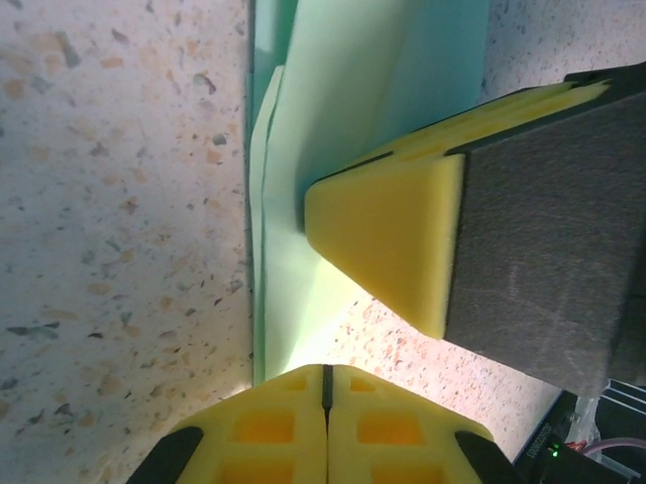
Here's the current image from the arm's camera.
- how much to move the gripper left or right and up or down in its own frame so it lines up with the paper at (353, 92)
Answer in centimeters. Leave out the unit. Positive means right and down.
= (0.6, -6.1)
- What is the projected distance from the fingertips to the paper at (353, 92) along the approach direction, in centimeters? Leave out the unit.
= 3.8
